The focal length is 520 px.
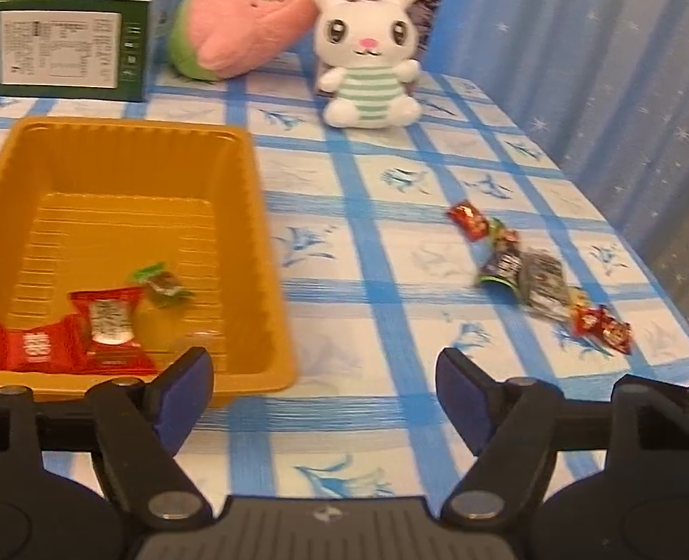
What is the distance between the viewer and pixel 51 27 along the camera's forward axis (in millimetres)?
461

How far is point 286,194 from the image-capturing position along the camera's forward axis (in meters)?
0.489

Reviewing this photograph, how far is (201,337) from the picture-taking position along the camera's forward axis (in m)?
0.346

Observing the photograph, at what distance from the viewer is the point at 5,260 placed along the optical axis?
0.316 meters

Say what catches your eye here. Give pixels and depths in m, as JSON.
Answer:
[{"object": "tray", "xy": [102, 237], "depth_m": 0.389}]

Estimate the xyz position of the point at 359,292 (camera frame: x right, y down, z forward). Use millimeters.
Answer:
(12, 10, 420)

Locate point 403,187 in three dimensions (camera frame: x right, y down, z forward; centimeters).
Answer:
(6.4, -9.8, 54.4)

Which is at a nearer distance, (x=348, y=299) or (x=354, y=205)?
(x=348, y=299)

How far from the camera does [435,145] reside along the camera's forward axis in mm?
638

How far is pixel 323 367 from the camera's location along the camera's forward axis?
358 mm

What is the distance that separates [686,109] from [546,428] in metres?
1.130

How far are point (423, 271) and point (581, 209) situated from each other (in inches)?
11.53

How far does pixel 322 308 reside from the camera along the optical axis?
39.9cm

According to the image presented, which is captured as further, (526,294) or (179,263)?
(526,294)

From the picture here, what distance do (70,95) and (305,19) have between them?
31.3 cm

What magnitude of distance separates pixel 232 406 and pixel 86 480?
0.106 meters

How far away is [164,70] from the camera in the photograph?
630 mm

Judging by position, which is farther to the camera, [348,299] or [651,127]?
[651,127]
